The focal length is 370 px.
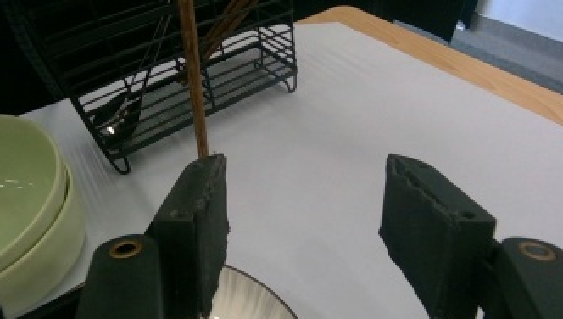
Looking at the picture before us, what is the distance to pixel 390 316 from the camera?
22.5 centimetres

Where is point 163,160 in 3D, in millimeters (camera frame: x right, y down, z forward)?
(-109, 1, 338)

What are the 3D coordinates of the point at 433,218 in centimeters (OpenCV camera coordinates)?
(3.1, 1.2, 7.7)

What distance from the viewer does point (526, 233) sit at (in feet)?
0.85

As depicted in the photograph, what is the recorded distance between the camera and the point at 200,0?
274mm

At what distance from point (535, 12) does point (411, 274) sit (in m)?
1.89

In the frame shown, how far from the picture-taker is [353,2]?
1480 millimetres

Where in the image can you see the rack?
(170, 68)

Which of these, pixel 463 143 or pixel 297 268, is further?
pixel 463 143

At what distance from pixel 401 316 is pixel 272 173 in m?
0.15

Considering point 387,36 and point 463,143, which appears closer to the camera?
point 463,143

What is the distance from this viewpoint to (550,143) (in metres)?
0.32

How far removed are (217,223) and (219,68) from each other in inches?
14.81

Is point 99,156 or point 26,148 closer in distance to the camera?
point 26,148

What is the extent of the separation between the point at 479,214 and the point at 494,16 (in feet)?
6.52

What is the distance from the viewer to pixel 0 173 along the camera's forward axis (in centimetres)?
26.2

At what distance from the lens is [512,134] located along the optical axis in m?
0.33

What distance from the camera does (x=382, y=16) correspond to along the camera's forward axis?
147.4cm
